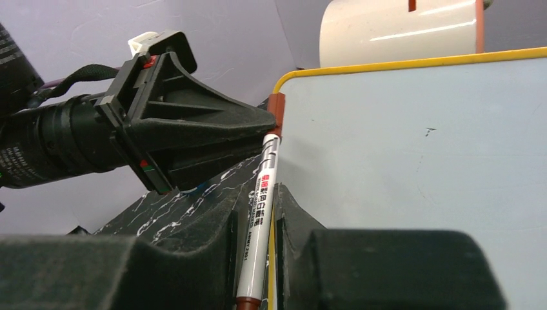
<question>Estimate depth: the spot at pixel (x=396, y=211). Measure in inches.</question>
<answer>8.4 in.</answer>
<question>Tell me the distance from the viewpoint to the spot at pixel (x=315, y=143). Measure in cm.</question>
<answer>Maybe 24.7 cm.</answer>
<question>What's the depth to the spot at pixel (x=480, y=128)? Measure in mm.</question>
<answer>179 mm or so.</answer>
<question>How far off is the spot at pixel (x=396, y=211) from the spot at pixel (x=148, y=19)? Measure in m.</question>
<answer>About 0.626 m, straight-line.</answer>
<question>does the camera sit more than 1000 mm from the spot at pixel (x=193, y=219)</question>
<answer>no</answer>
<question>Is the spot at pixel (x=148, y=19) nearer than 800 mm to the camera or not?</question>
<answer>yes</answer>
